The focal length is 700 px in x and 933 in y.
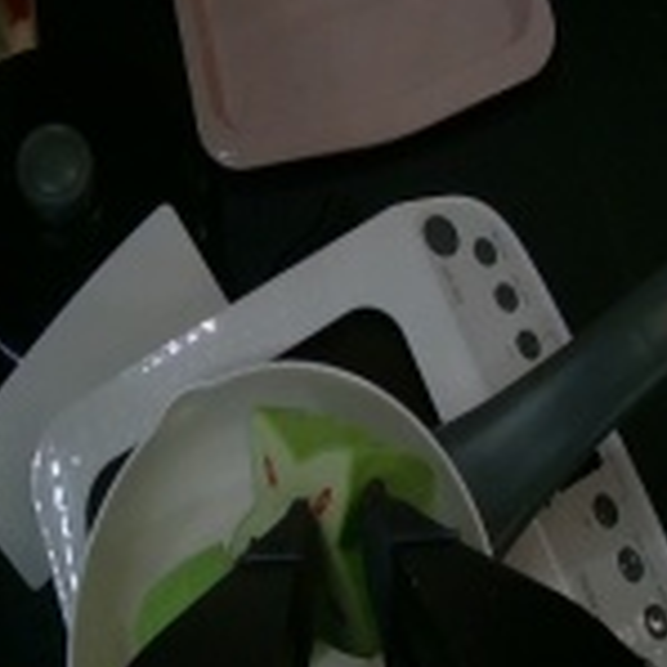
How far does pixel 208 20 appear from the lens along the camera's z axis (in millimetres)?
308

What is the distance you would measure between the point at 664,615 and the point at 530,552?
0.048 m

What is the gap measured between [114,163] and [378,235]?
0.100 m

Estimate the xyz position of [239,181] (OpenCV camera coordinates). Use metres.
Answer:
(-0.038, -0.045, 0.287)

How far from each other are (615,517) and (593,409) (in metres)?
0.055

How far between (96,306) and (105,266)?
0.011 metres

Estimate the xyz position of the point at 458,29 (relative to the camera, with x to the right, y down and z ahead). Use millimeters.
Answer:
(52, -95, 303)

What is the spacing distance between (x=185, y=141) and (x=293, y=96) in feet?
0.158

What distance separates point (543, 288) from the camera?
0.259 m

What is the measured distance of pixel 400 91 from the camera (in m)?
0.296

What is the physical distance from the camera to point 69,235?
0.829ft

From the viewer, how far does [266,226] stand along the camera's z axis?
0.281 meters

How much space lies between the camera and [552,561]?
23.2 centimetres

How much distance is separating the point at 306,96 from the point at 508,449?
0.492 feet

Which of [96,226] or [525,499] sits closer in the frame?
[525,499]

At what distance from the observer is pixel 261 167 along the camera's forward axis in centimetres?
28.6

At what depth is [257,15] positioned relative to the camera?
12.13 inches

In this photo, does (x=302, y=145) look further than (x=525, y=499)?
Yes

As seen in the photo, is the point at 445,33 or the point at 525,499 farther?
the point at 445,33

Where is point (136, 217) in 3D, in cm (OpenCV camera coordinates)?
(-7.2, -3.2, 25.9)

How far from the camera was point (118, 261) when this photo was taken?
252 mm
